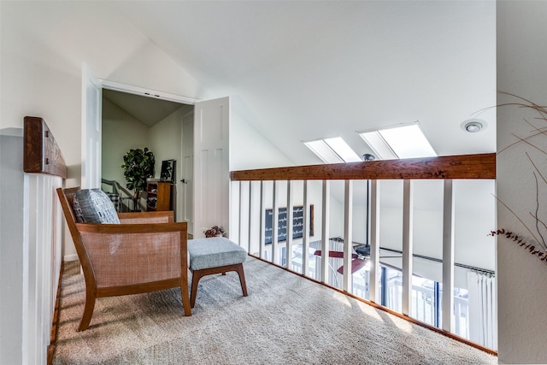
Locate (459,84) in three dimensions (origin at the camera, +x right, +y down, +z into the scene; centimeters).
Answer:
(150, -79, 210)

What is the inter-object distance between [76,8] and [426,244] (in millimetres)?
5442

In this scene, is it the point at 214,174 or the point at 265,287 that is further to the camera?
the point at 214,174

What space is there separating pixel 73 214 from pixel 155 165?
4.65 metres

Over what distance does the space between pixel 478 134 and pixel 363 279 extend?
122 inches

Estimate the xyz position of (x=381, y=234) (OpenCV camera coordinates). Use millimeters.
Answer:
(1979, 954, 4746)

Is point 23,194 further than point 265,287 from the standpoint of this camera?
No

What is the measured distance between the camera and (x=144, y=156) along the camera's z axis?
5.73 meters

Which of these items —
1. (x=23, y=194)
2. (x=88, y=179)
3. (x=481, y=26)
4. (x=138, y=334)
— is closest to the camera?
(x=23, y=194)

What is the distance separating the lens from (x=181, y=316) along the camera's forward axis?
4.94 ft

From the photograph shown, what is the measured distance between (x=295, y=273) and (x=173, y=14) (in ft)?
9.08

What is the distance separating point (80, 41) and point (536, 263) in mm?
3835

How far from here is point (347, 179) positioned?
178cm

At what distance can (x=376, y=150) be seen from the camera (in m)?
3.48

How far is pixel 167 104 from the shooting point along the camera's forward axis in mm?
4699

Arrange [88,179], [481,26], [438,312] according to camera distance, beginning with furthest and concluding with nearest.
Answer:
[438,312] → [88,179] → [481,26]

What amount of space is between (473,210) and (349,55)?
9.35 feet

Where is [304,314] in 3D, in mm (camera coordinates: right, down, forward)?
(183, 774, 1524)

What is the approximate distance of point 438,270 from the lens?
4027mm

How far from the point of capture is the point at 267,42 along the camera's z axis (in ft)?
8.24

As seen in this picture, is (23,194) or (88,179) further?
(88,179)

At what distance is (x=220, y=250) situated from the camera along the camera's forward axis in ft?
5.74

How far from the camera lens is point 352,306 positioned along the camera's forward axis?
162cm
